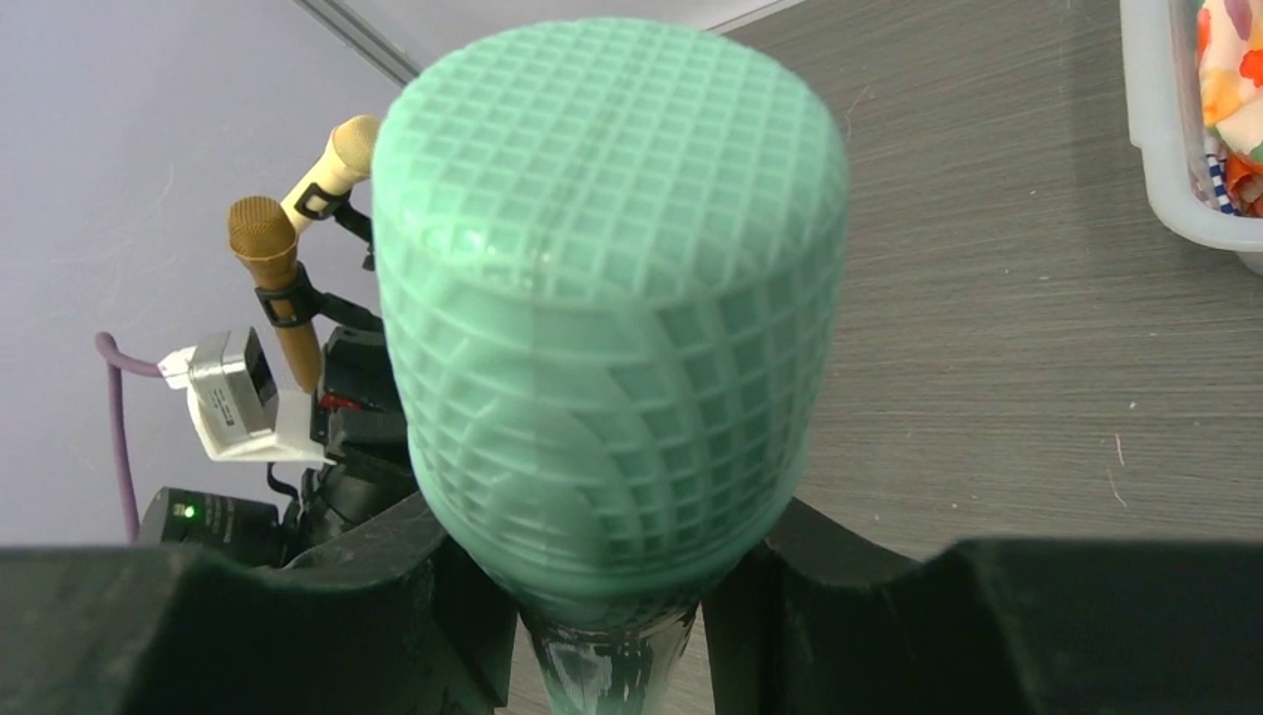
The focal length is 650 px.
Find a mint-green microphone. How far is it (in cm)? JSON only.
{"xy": [611, 155], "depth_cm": 6.0}
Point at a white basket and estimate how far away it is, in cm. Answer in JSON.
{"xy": [1190, 212], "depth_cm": 26.1}
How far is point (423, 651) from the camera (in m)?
0.07
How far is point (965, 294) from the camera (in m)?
0.41
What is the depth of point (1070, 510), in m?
0.33
